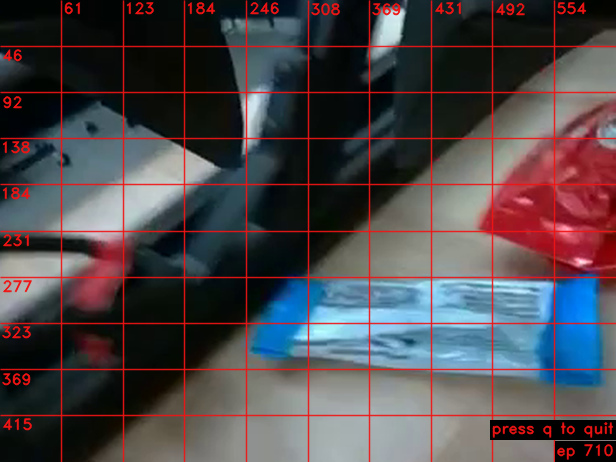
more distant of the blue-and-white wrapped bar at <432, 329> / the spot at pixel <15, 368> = spot at pixel <15, 368>
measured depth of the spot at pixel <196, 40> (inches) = 3.5
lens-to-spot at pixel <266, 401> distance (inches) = 6.3
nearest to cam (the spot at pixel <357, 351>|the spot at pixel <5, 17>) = spot at pixel <5, 17>
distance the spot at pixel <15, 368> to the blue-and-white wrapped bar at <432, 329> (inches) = 5.3
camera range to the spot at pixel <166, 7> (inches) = 3.1
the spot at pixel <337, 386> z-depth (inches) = 6.1
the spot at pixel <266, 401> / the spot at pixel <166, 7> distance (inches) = 4.5
